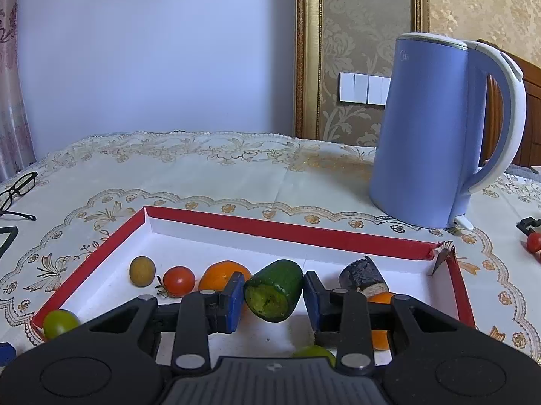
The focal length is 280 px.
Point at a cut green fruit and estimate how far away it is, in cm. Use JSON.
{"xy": [273, 290], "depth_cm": 12.6}
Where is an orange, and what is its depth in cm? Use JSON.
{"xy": [219, 273], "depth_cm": 20.1}
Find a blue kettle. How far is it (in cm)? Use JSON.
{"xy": [426, 175], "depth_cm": 28.8}
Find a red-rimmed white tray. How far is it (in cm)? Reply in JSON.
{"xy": [193, 239], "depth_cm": 29.1}
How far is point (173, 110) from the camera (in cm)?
89.7
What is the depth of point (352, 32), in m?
0.674
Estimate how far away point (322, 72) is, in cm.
73.9
